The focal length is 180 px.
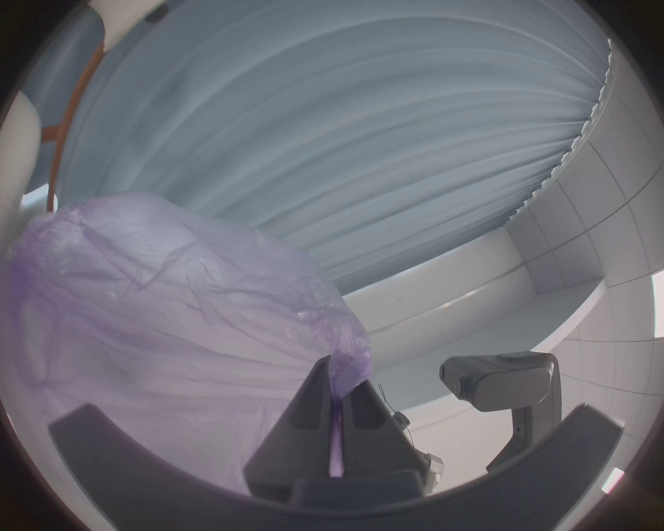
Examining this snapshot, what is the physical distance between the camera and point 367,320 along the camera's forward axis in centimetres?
218.9
